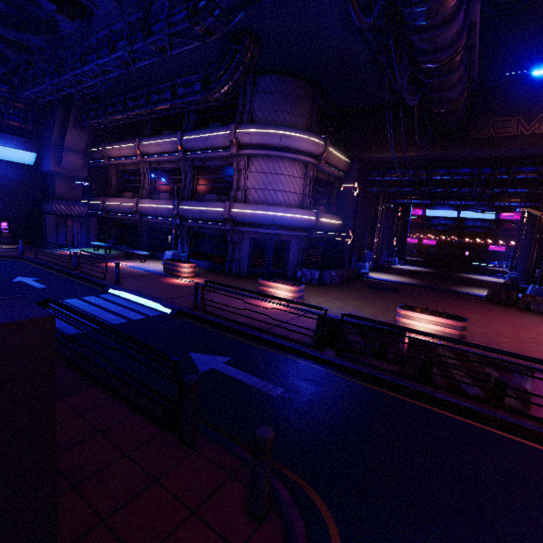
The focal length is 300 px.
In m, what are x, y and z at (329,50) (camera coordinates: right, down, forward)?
(2.99, -11.46, 15.54)

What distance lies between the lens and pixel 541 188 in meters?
21.4

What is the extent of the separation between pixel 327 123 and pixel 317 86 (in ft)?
10.8

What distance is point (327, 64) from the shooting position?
55.3 feet

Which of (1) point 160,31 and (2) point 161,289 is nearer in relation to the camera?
(1) point 160,31

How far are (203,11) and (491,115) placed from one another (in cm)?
1797

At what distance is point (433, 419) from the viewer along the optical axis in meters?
6.33

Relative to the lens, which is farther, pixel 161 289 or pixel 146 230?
pixel 146 230

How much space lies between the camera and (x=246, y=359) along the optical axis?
26.9 feet

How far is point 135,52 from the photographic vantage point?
40.4 feet

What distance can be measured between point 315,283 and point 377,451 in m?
14.4

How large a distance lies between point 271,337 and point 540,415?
21.3 feet

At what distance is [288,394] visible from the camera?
671cm

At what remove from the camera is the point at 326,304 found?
47.7 ft

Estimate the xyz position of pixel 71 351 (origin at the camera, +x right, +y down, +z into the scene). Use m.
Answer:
(-4.89, 1.94, 7.25)

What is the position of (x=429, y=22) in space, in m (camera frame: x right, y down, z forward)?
(5.20, -8.23, 9.98)

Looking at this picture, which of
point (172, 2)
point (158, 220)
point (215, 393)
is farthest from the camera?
point (158, 220)

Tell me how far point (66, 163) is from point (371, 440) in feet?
97.8

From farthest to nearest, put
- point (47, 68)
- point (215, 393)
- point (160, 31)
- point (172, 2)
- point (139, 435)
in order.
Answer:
point (47, 68), point (172, 2), point (160, 31), point (215, 393), point (139, 435)

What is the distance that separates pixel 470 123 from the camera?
62.7 ft

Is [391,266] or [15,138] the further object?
[391,266]

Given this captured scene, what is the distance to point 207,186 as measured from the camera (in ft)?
69.8

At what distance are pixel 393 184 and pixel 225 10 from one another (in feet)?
77.8
